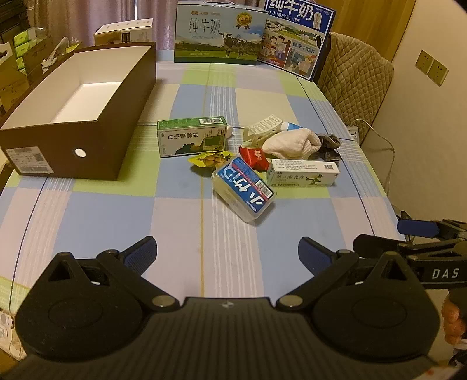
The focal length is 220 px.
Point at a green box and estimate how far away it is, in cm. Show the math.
Location: (192, 140)
Endpoints: (157, 139), (226, 131)
Size in the image = √((226 - 157)² + (139 - 131)²) = 69 px
True size ≈ 10.7 cm
Depth = focal length × true size / size in the image = 220 × 10.7 / 69 = 34.1 cm
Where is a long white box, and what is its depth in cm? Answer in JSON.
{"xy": [303, 176], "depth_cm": 32.4}
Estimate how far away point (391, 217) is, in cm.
33.4
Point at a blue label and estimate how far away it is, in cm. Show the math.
Location: (244, 189)
Endpoints: (227, 164), (265, 203)
Size in the image = √((265 - 227)² + (203 - 164)²) = 54 px
True size ≈ 7.1 cm
Depth = focal length × true size / size in the image = 220 × 7.1 / 54 = 28.9 cm
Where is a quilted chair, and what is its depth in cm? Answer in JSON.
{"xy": [353, 85], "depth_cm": 71.1}
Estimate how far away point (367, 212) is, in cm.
33.4
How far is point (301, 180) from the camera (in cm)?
33.1
